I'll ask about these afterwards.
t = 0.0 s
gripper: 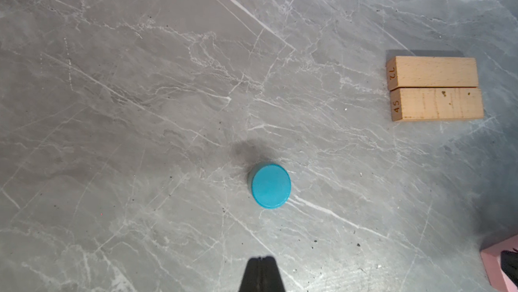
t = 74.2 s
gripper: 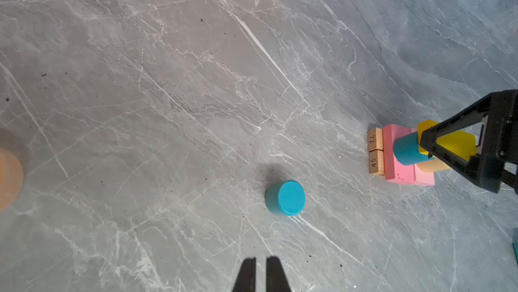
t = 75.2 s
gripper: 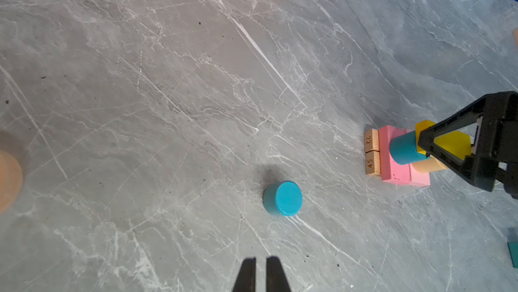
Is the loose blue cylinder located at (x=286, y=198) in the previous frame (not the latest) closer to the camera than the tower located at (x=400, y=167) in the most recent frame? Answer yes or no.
yes
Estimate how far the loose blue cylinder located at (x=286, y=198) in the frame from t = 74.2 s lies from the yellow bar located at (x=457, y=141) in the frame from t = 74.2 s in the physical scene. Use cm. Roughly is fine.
about 17cm
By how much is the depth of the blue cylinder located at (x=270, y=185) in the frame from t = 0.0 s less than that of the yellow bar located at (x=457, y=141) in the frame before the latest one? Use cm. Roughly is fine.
6cm
